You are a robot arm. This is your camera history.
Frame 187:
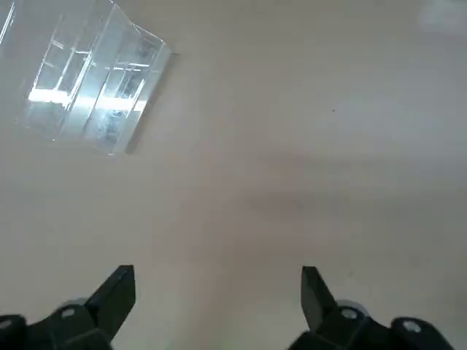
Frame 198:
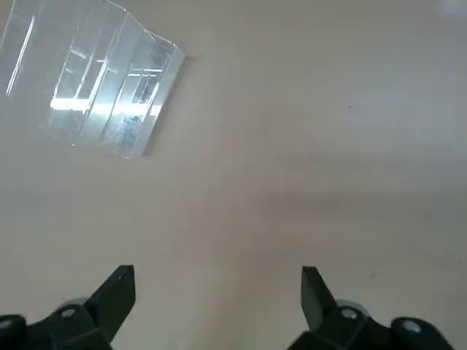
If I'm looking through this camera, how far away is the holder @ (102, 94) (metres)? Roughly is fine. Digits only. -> 0.60
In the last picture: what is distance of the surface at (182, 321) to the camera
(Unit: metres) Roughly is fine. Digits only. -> 0.69
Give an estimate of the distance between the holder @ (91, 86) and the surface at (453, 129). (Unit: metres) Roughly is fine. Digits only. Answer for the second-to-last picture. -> 0.80
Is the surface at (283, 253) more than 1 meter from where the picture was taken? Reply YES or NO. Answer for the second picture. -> NO
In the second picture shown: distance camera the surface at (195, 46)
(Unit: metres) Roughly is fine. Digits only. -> 0.59
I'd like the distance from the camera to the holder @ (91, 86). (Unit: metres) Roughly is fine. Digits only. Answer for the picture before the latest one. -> 0.58
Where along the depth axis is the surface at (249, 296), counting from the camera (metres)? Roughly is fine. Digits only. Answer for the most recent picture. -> 0.67
